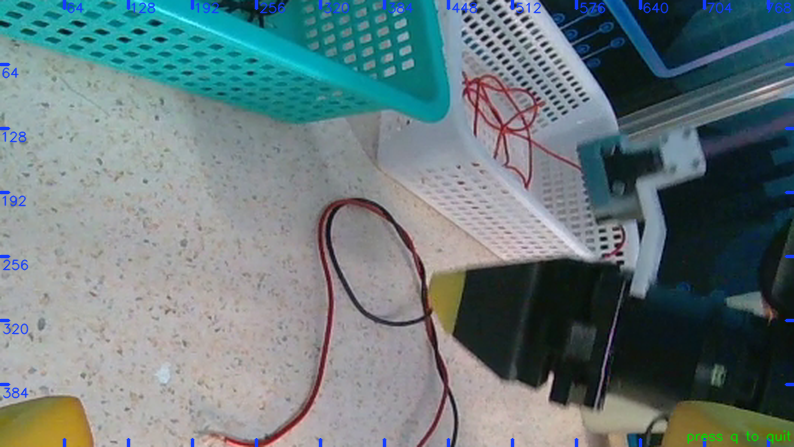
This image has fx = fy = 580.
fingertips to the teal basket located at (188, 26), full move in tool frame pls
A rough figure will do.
75 mm to the left, 37 mm up, 169 mm forward.
